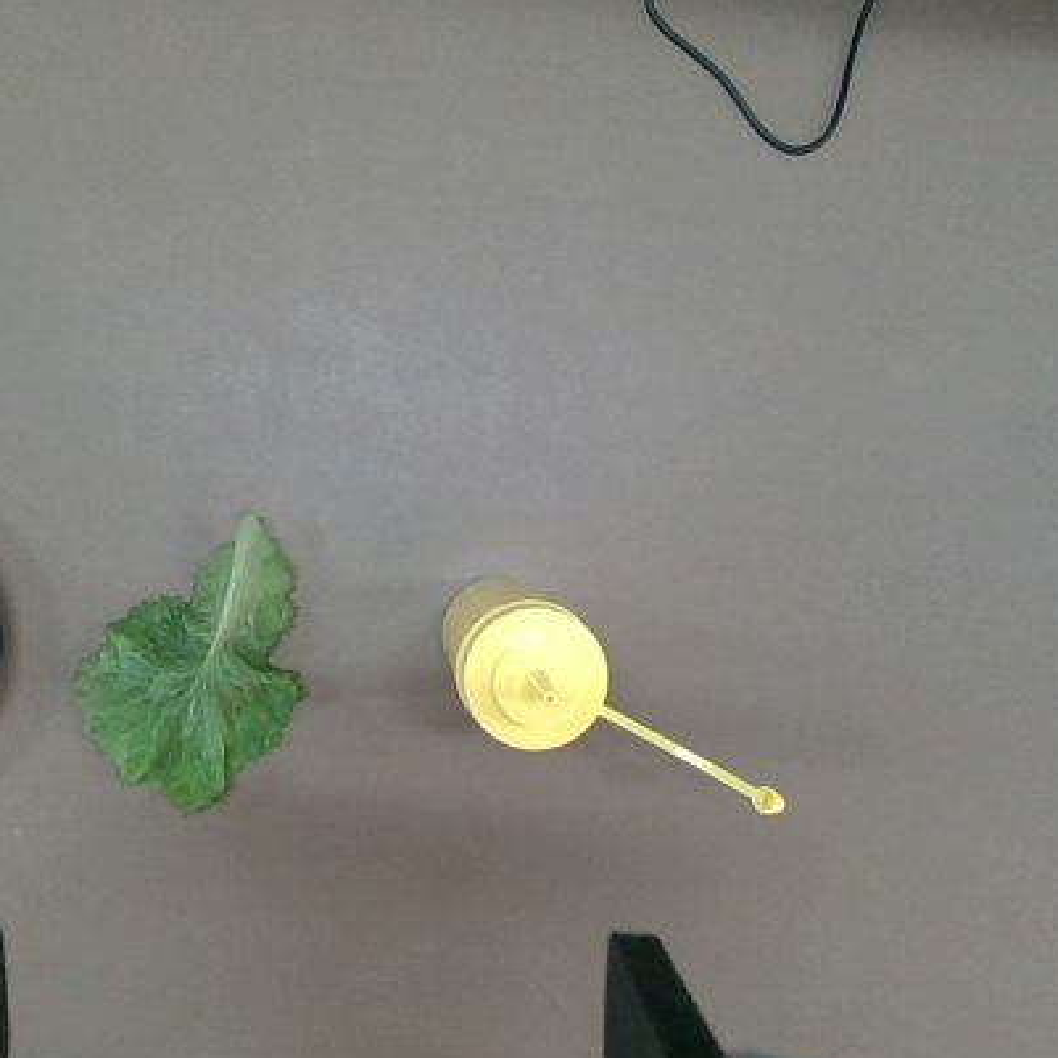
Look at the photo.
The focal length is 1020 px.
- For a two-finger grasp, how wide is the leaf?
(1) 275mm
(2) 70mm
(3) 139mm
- (3)
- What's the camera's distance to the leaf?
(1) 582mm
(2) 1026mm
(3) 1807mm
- (1)
